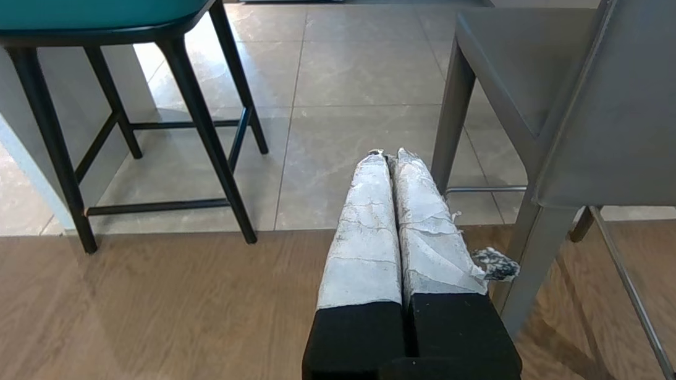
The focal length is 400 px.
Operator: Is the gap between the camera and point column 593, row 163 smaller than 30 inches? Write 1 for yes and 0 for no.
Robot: 1
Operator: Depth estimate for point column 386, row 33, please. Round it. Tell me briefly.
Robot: 76 inches from the camera.
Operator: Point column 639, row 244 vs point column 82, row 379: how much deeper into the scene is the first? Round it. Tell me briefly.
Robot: Depth difference is 7 inches.
